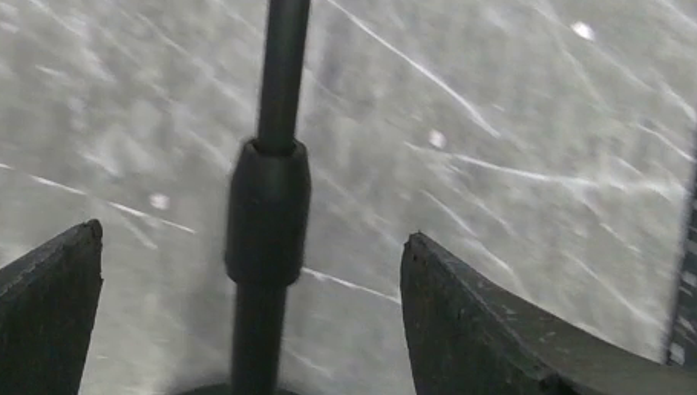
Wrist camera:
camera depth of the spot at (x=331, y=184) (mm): 330
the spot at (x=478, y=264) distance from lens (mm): 334
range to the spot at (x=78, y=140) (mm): 313
